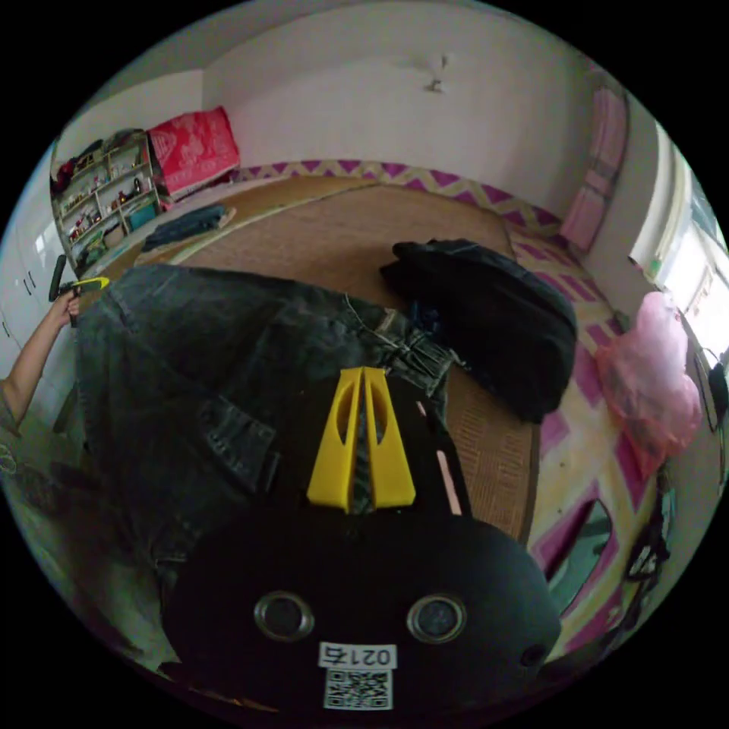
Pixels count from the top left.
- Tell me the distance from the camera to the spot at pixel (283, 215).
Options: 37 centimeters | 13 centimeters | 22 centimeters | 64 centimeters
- 64 centimeters
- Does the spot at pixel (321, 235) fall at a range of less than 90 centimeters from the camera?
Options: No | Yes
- Yes
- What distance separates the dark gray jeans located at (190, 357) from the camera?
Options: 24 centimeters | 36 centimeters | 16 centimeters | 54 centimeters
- 24 centimeters
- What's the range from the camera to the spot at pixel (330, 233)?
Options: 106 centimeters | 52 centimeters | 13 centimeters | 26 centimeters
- 52 centimeters
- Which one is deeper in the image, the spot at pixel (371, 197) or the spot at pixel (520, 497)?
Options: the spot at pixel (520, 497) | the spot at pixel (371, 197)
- the spot at pixel (371, 197)
